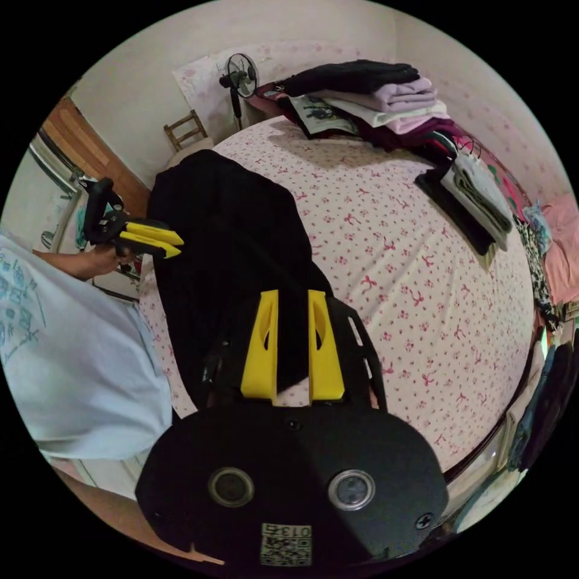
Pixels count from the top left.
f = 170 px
Query: Out of the spot at pixel x=268, y=219 and the spot at pixel x=315, y=167, which is closer in?
Result: the spot at pixel x=268, y=219
Query: Judging from the image, how far is the spot at pixel x=360, y=148 from the spot at pixel x=268, y=219, in centimetres?
Result: ~42.2 centimeters
Query: Please tell me the depth of the spot at pixel x=213, y=153 as seen from the camera. In centimetres, please.
Result: ~38.6 centimeters
Query: Out of the spot at pixel x=360, y=148 and the spot at pixel x=424, y=300, which is closer in?
Result: the spot at pixel x=424, y=300
Query: What distance is there between the spot at pixel x=213, y=153 and the spot at pixel x=401, y=300, in centimetres?
Result: ~64.2 centimeters
Query: Say the depth of the spot at pixel x=401, y=300. In centimetres, please.
Result: ~26.9 centimeters
Query: Tell me the distance from the viewpoint to the spot at pixel x=202, y=184. In centimetres, please.
Result: ~35.2 centimeters
